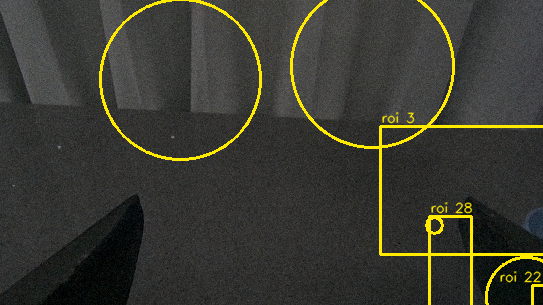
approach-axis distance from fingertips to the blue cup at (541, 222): 18.4cm
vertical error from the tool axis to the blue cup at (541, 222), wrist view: down 18.2cm
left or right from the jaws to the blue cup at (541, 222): right
